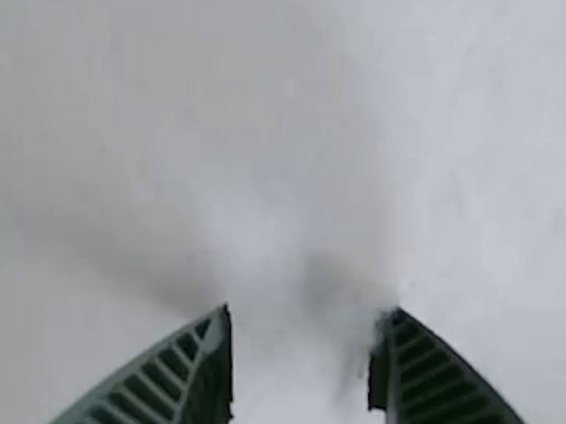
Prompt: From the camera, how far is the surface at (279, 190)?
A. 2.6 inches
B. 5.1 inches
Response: B

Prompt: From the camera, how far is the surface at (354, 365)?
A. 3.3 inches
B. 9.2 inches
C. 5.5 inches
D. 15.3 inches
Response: C

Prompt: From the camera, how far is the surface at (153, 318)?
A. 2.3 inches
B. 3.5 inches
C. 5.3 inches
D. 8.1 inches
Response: C

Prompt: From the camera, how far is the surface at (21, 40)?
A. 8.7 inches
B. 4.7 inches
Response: B

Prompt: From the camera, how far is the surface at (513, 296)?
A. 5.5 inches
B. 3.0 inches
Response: A

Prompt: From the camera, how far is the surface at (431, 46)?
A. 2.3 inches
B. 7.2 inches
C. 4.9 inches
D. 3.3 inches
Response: C

